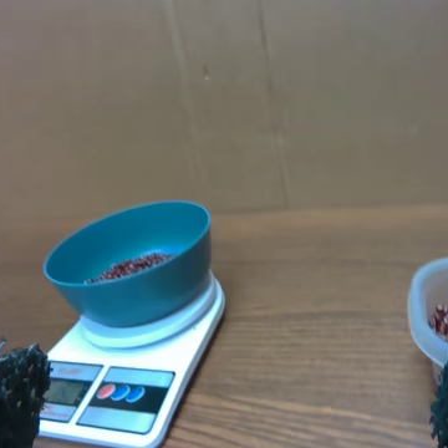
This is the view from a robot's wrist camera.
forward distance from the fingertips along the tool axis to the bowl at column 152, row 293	22.3 centimetres.
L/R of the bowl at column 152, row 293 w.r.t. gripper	Left.
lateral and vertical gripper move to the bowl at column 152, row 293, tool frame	Left 8.5 centimetres; down 13.2 centimetres.
